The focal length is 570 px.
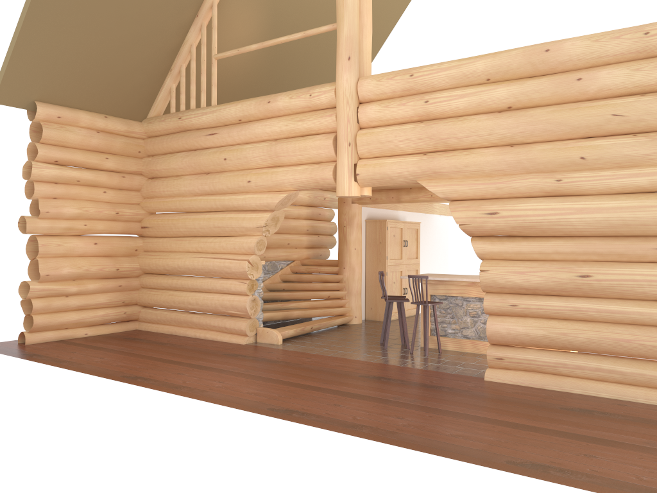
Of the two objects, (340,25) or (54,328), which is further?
(54,328)

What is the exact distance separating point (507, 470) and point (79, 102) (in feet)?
32.5

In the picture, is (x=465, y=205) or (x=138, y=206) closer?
(x=465, y=205)

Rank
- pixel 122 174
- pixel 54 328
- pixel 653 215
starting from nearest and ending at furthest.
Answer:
pixel 653 215
pixel 54 328
pixel 122 174

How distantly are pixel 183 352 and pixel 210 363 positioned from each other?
1011 mm

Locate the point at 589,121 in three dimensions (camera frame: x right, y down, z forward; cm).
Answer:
(323, -155, 705)

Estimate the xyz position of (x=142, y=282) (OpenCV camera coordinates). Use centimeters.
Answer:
(-394, 75, 1202)

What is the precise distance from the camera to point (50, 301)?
34.5 ft

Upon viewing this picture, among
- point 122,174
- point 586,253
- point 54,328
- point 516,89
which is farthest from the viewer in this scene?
point 122,174

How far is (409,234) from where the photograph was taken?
1443cm

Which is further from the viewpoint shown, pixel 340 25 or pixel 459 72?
pixel 340 25

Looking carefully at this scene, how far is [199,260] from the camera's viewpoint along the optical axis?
10940 mm

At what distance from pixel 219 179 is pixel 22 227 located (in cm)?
364

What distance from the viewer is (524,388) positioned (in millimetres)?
7275

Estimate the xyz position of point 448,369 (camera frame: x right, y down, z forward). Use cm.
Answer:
(177, 181, 837)

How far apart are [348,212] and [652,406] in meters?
7.73

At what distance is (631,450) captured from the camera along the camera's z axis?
5097 millimetres

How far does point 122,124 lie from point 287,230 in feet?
13.8

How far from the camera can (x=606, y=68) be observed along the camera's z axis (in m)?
7.03

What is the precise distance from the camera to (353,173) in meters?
9.03

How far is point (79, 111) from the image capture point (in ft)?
35.7

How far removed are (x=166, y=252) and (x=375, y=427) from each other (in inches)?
289

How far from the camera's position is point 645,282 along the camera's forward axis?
263 inches
